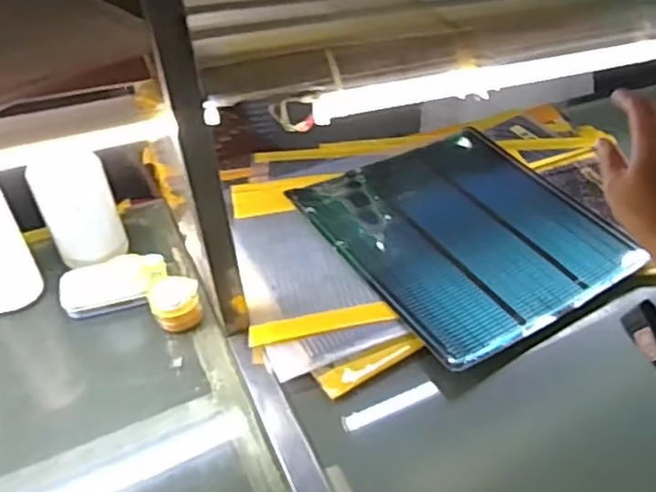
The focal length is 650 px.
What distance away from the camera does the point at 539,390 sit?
0.79 metres

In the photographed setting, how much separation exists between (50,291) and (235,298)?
0.746ft

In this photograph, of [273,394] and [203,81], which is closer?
[203,81]

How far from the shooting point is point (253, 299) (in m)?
0.82

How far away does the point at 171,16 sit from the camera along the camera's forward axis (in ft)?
1.84

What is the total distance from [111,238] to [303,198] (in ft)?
0.83

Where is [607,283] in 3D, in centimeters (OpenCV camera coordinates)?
(36.0, 4.8, 78.7)

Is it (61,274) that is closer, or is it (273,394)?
(273,394)

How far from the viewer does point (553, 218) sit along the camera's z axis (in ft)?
3.04

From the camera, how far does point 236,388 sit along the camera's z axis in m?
0.74

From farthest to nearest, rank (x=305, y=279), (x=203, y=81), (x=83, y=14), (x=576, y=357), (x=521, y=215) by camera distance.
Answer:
(x=521, y=215) > (x=305, y=279) > (x=576, y=357) > (x=83, y=14) > (x=203, y=81)

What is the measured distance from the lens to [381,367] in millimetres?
746

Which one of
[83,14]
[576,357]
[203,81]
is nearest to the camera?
[203,81]

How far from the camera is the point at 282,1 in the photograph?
71.6 centimetres

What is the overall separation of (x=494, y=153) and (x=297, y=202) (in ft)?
1.06

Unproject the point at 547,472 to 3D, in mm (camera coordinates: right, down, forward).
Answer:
(270, 280, 768)

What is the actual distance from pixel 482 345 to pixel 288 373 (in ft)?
0.71

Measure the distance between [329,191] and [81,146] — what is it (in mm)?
330

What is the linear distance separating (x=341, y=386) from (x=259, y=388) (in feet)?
0.28

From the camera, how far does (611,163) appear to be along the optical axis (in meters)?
0.50

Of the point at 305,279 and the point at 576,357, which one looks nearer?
the point at 576,357

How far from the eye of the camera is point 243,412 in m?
0.71

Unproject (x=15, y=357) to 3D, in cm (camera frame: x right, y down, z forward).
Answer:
(-33.6, 12.6, 83.6)
